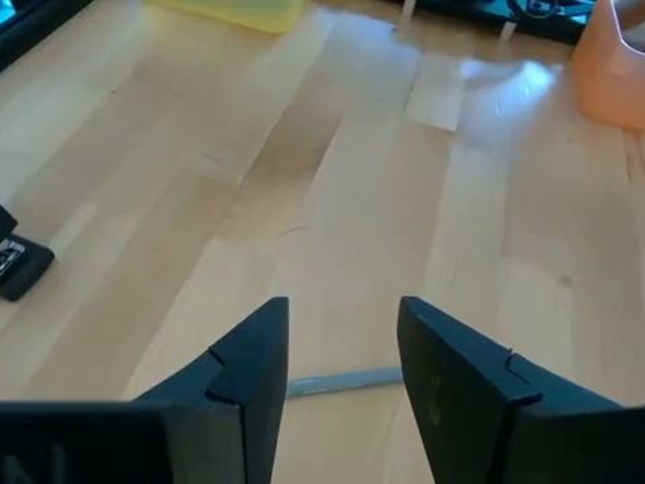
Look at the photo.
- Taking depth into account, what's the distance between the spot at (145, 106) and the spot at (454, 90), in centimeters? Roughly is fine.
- About 28 centimeters
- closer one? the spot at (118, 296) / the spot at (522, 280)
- The spot at (118, 296)
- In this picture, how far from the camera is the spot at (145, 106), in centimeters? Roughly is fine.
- About 35 centimeters
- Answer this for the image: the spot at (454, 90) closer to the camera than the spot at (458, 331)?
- Nope
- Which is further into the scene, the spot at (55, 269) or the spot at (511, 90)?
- The spot at (511, 90)
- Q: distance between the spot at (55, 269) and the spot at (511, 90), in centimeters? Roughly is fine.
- About 41 centimeters
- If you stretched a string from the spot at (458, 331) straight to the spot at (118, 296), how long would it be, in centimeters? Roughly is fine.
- About 23 centimeters
